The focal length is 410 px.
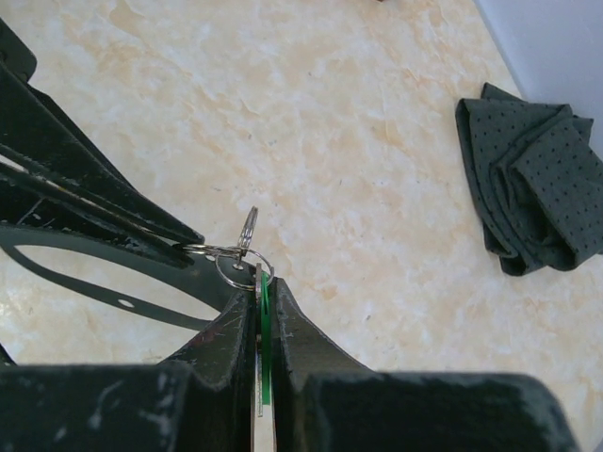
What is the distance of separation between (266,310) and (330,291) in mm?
348

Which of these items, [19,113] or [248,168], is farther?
[248,168]

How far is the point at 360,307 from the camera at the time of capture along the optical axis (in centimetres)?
46.6

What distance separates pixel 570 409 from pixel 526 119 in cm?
41.2

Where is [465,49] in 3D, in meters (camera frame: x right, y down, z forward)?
(0.228, -0.246, 0.580)

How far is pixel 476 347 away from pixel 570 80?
0.397 metres

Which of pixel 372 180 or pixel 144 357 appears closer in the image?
pixel 144 357

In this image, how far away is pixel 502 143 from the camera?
55.6 centimetres

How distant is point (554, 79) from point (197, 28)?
510mm

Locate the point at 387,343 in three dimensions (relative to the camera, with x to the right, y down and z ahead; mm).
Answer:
(99, 136, 476)

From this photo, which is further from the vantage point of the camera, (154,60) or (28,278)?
(154,60)

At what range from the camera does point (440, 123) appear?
546 mm

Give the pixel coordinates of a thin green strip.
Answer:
(263, 330)

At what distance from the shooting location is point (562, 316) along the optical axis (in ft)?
1.983

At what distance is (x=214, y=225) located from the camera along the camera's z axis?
40.7cm

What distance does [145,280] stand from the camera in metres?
0.374

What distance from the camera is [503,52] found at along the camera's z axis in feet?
2.051

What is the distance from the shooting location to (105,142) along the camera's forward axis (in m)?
0.371
